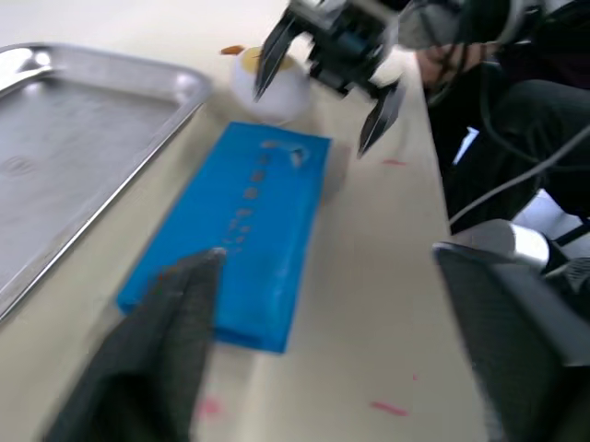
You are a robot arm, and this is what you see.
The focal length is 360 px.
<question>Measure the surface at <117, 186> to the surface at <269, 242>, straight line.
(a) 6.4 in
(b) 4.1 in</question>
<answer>b</answer>
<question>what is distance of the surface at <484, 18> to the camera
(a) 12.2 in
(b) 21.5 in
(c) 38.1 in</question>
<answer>a</answer>
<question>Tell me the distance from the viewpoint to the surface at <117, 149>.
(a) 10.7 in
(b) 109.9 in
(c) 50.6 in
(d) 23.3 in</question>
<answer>a</answer>
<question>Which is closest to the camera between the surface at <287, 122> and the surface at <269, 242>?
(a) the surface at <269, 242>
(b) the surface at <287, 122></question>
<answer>a</answer>
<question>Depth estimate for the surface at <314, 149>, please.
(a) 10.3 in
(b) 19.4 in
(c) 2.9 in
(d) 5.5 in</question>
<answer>a</answer>
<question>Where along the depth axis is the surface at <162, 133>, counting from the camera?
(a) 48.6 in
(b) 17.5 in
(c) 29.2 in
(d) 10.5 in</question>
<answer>d</answer>
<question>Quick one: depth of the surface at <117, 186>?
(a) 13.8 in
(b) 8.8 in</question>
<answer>b</answer>
